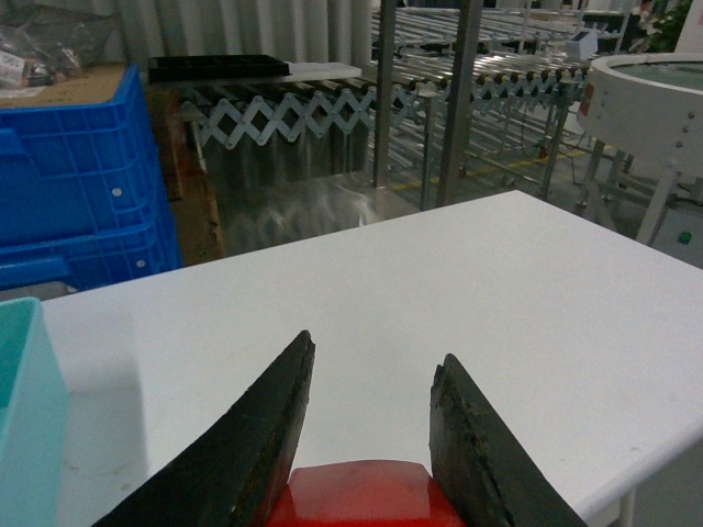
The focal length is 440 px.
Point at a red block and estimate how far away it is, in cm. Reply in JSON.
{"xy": [357, 494], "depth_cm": 6.9}
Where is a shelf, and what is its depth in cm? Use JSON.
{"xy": [460, 99], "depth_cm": 107.9}
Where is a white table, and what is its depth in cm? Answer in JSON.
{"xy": [438, 284], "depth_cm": 58.3}
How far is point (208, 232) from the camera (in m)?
1.069
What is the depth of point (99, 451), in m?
0.359
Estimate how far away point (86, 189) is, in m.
0.540
